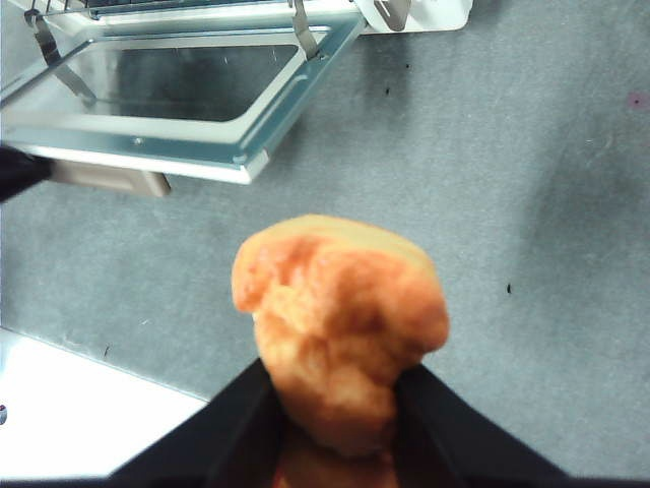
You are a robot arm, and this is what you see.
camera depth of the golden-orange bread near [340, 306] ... 87 mm
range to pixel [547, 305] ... 276 mm
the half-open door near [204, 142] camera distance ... 228 mm
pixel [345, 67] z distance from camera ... 354 mm
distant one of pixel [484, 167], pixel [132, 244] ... Pixel [132, 244]
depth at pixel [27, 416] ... 448 mm
